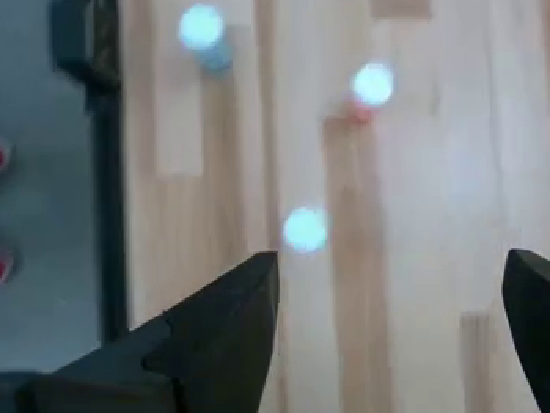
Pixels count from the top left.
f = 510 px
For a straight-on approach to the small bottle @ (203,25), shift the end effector 9.9 cm left and 3.9 cm up.
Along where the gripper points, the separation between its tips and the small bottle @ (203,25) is 23.2 cm.
